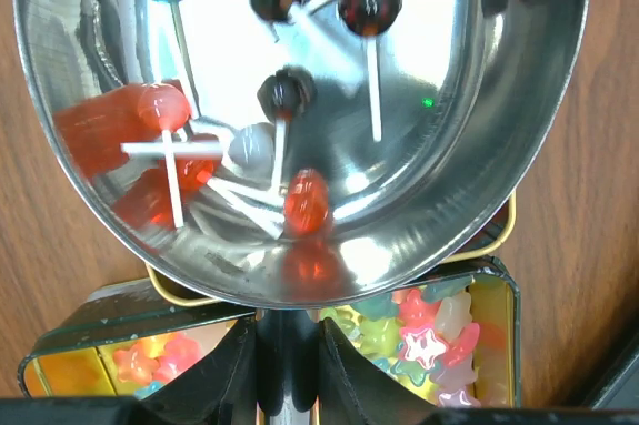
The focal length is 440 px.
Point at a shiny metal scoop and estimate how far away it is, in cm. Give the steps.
Position in the image: (475, 77)
Edges: (57, 154), (536, 154)
Size in the image = 536 − 57 = 479 px
Physical size ≈ 11.9 cm
Depth = focal length × physical size / size in the image = 440 × 11.9 / 479 = 10.9 cm
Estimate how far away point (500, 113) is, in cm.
11.7
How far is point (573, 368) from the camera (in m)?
0.206
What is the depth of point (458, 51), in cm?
12.0
